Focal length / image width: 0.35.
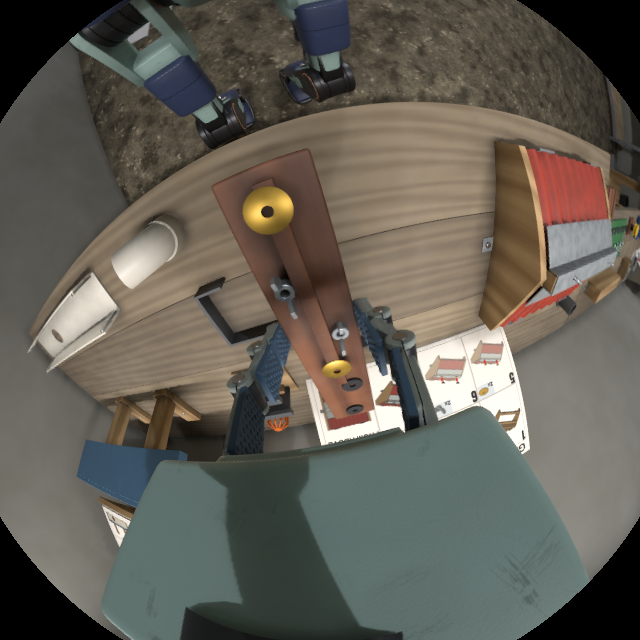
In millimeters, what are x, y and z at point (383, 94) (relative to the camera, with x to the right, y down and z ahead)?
(265, -943, 583)

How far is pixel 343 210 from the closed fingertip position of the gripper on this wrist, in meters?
0.143

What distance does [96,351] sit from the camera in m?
0.315

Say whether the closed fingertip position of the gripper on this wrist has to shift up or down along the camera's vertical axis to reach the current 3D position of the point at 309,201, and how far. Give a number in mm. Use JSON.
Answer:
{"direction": "up", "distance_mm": 79}

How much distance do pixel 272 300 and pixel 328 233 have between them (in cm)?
6.3

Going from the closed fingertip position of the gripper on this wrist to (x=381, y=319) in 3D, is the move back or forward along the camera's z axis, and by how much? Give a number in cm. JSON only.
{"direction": "back", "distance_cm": 3.3}

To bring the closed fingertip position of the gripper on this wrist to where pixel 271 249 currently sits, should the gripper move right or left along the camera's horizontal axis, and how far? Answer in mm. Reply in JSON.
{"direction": "left", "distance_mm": 31}

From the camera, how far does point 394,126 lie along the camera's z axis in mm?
163

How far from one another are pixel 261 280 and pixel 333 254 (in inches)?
2.03

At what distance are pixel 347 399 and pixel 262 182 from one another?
0.828 feet

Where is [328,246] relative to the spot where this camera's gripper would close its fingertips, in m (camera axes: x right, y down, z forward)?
(0.005, -0.058, -0.031)

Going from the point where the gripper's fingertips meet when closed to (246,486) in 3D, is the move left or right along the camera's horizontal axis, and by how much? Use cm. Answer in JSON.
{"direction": "left", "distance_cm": 1.6}

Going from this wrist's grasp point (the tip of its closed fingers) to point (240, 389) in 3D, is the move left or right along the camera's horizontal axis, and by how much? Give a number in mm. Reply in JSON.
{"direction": "left", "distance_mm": 41}

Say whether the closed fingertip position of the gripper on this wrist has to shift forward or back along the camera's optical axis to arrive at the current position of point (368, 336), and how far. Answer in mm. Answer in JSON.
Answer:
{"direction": "back", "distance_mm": 32}

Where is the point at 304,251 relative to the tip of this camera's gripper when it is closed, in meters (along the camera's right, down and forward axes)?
(-0.010, -0.054, -0.030)

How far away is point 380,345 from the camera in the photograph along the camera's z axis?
11.4 cm

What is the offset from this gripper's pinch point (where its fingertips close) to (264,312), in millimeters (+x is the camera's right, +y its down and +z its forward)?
(-77, -21, 135)

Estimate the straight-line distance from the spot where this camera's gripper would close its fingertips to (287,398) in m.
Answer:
0.266

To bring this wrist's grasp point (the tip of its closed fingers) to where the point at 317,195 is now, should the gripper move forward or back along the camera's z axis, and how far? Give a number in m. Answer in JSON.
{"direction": "back", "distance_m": 0.054}

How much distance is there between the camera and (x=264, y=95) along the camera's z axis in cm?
56.0
